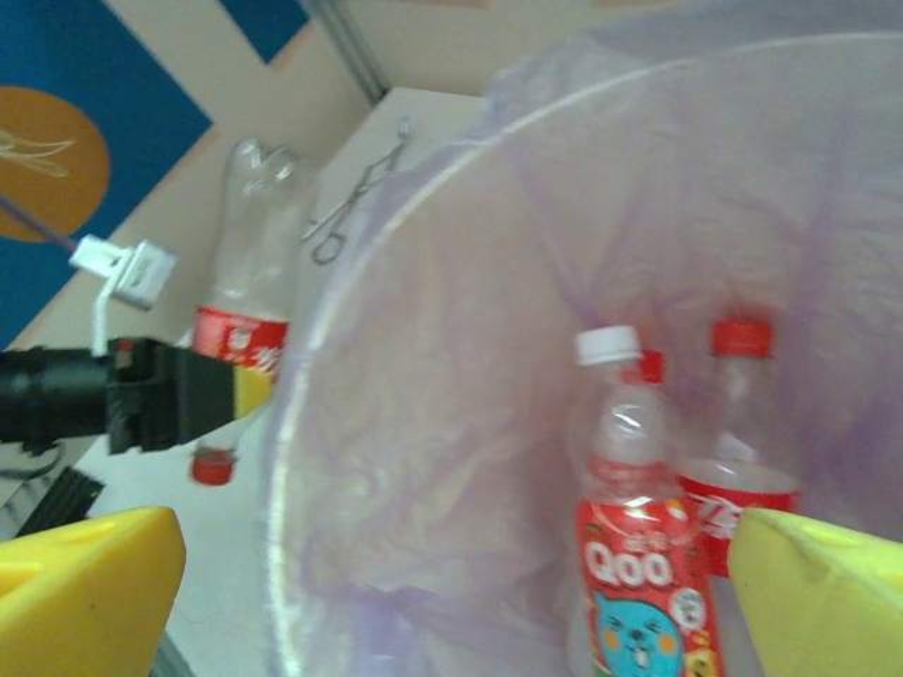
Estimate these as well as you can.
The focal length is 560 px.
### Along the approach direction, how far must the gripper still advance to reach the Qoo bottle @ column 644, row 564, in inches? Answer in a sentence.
In the pointing direction, the distance still to close between the jaws and the Qoo bottle @ column 644, row 564 is 4.1 inches.

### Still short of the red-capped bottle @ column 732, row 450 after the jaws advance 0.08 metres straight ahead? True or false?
True.

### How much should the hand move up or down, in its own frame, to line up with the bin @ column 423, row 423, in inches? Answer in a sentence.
The gripper's vertical error to the bin @ column 423, row 423, expressed in its own frame, is 2.9 inches down.

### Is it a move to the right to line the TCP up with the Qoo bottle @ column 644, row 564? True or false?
True.

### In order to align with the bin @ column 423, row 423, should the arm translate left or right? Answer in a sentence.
With respect to the fingers, the bin @ column 423, row 423 is located on the left.

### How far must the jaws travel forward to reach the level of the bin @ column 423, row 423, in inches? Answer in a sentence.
The fingertips would draw level with the bin @ column 423, row 423 after a forward move of 5.4 inches.

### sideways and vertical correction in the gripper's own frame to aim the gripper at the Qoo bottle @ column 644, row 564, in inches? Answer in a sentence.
In the gripper's own frame, pointing the fingers straight at the Qoo bottle @ column 644, row 564 calls for a shift of 3.3 inches to the right and 5.0 inches down.

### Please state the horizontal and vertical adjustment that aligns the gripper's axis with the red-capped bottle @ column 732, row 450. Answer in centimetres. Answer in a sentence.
The alignment correction needed for the red-capped bottle @ column 732, row 450 in the gripper's frame is 14.3 centimetres to the right and 10.7 centimetres down.

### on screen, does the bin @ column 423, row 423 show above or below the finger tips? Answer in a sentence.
In the picture, the bin @ column 423, row 423 is above the finger tips.

